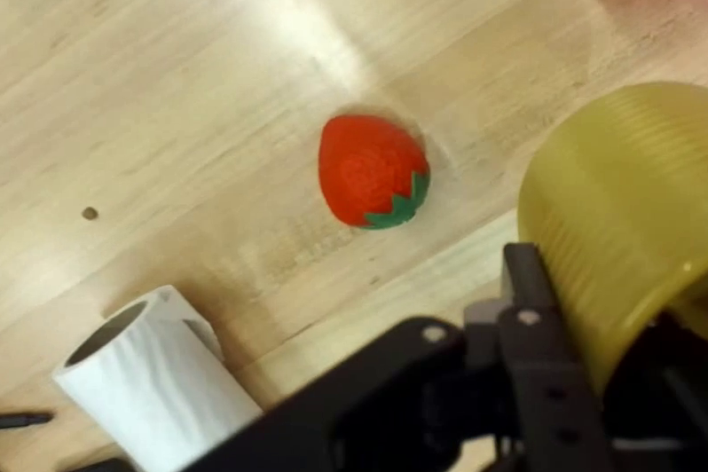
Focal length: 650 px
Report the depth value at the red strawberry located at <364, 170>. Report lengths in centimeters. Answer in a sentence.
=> From the lens, the red strawberry located at <364, 170> is about 25.1 cm away.
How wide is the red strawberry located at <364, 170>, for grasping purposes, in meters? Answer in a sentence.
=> Width-wise, the red strawberry located at <364, 170> comes in at 0.045 m.
